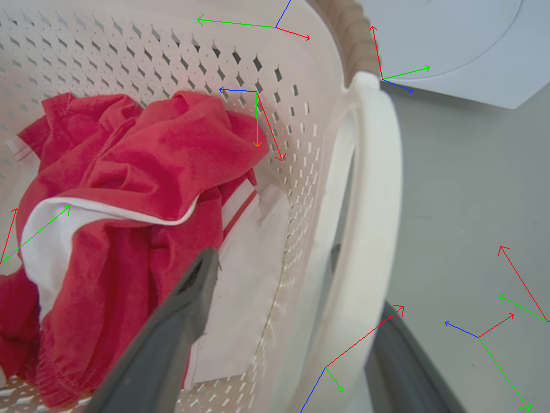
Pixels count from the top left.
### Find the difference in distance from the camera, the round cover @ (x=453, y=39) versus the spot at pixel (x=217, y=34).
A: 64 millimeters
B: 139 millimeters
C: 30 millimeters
A

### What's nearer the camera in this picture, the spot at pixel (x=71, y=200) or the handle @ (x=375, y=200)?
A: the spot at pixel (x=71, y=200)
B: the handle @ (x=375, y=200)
B

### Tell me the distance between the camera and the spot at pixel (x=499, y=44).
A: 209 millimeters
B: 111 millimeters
A

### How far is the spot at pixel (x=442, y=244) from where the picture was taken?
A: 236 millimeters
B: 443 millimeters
A

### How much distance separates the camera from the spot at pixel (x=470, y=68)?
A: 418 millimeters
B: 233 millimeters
B

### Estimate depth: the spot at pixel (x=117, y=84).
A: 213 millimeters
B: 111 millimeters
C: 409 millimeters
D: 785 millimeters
A

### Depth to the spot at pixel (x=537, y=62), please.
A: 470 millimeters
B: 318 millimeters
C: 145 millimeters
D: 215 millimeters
D

